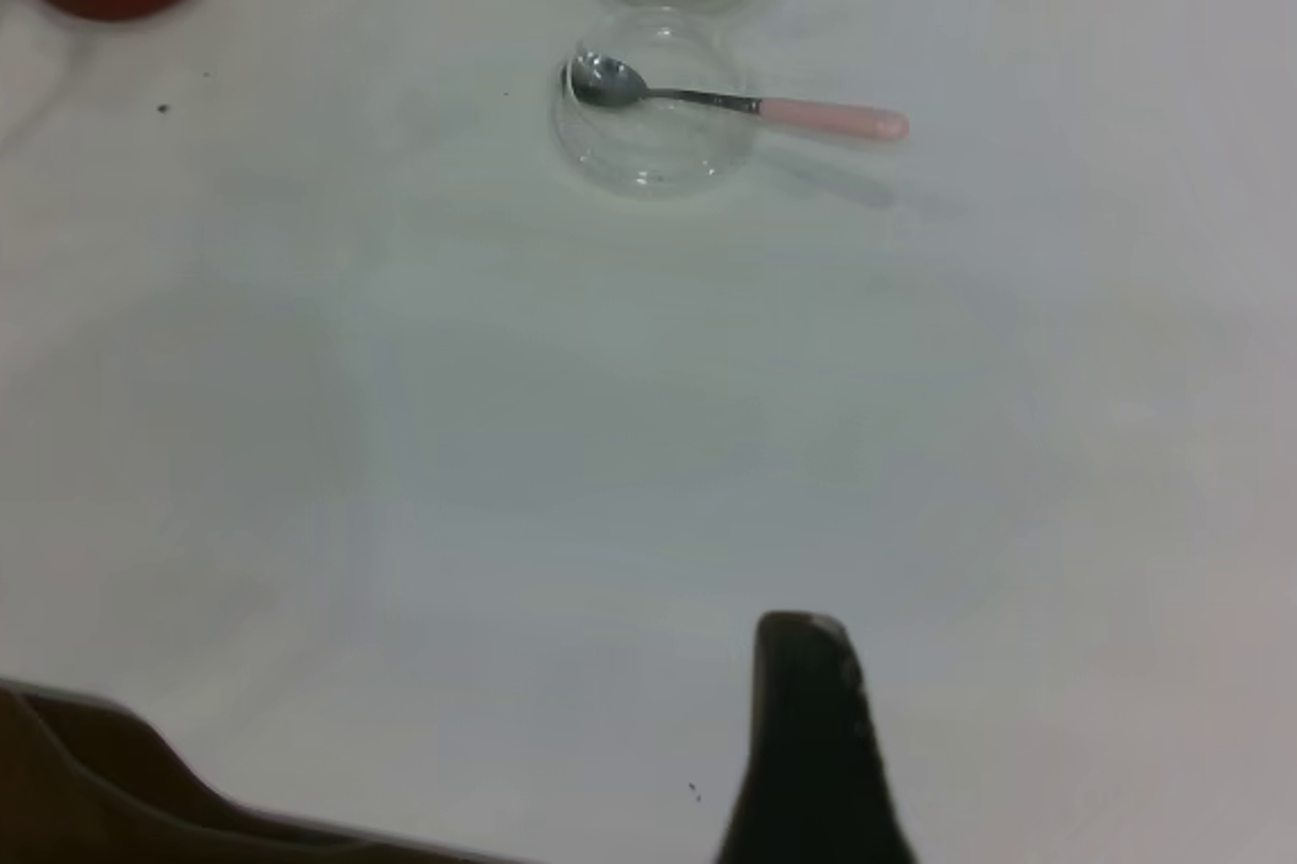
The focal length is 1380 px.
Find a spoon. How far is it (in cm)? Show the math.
Position in the image: (606, 82)
Edges: (570, 74), (895, 138)
Apparent size = √((895 − 570)² + (138 − 74)²) = 331 px
Actual size ≈ 14.2 cm
Depth = focal length × actual size ÷ apparent size = 1380 × 14.2 ÷ 331 = 59.2 cm
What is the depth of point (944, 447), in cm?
51.4
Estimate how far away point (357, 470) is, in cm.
51.9
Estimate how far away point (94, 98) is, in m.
0.615
